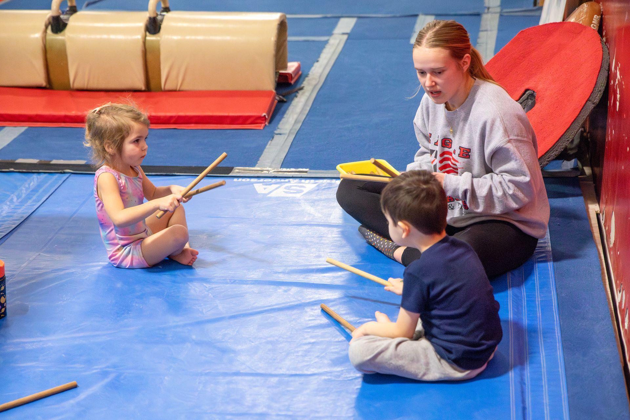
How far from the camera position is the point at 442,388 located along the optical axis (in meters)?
3.57

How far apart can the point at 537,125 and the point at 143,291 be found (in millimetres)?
2310

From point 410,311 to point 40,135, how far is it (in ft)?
15.7

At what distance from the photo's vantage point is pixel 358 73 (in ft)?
31.8

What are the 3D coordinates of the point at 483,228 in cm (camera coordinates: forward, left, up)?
(444, -61, -7)

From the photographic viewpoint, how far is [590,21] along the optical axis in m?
6.71

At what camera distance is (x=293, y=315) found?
429cm

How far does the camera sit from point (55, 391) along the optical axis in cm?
363

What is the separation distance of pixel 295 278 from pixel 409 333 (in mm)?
1195

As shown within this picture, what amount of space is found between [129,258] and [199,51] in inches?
150

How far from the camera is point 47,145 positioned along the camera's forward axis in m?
7.37

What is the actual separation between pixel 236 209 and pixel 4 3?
33.9 ft

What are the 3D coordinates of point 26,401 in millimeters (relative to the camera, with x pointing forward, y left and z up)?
(3566, 842, -558)

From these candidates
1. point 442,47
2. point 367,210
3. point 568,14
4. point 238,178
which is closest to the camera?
point 442,47

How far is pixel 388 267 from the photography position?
4.77 m

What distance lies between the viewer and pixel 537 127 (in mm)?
5914

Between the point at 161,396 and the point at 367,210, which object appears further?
the point at 367,210

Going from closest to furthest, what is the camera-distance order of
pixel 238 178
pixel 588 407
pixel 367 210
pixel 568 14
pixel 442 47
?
pixel 588 407
pixel 442 47
pixel 367 210
pixel 238 178
pixel 568 14

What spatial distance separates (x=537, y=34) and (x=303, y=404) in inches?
147

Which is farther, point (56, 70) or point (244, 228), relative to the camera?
point (56, 70)

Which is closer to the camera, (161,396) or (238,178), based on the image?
(161,396)

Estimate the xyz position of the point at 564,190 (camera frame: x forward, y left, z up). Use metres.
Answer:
(6.00, -1.23, 0.10)

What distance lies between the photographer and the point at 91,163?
22.1ft
